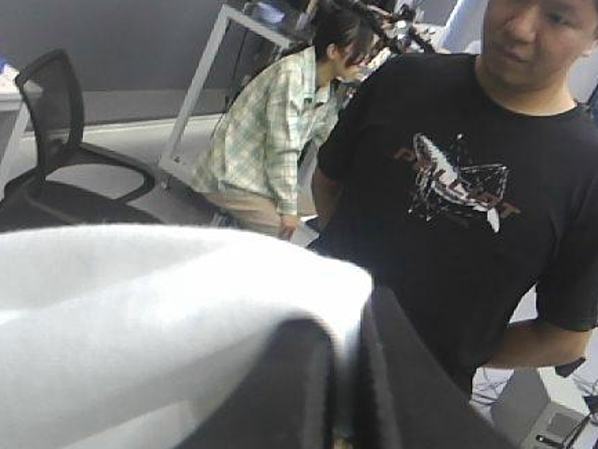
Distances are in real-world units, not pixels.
Compute the norm of the vector from point x=513, y=61 to point x=174, y=8. Answer: about 2775 mm
What is the depth value of point x=513, y=61? Answer: about 821 mm
In this picture, how far from the camera is point x=174, y=8? Answer: about 3311 mm
How far does point x=561, y=72 lie from the point of view of this shot? Answer: about 829 mm
what depth is point x=477, y=325 at Answer: about 1023 mm
Looking at this photo, is point x=558, y=416 or point x=279, y=147 farther from where the picture was taken? Answer: point x=558, y=416
Need depth of point x=571, y=202 from the camera. Answer: about 901 mm
